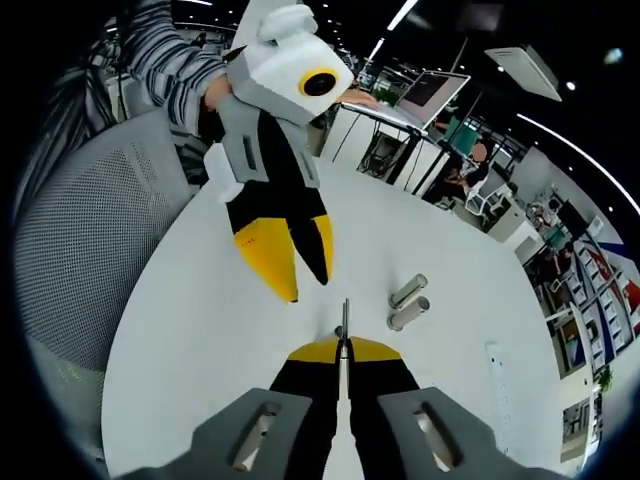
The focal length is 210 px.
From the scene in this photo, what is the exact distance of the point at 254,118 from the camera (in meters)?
0.113

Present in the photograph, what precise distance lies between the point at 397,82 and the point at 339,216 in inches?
203.15

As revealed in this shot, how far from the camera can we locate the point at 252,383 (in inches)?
6.35

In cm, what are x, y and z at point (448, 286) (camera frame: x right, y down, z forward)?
(22.7, 8.2, 36.9)

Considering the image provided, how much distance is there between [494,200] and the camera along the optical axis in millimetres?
2724

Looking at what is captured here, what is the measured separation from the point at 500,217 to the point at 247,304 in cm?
374.6

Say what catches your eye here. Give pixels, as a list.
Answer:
- thin cotter pin [345, 318]

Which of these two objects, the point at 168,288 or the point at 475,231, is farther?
the point at 475,231

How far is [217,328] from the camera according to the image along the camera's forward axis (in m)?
0.184

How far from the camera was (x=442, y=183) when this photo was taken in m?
2.030

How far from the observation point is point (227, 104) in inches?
3.77

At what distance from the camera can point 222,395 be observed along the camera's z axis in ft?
0.461

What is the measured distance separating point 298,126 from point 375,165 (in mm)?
2546

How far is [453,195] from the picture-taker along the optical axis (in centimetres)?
204.6

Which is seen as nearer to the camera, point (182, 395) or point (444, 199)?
point (182, 395)

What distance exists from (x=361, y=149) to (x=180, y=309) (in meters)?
2.042

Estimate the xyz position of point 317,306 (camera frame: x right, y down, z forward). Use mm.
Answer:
(-19, 74, 248)

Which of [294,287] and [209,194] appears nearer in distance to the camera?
[294,287]
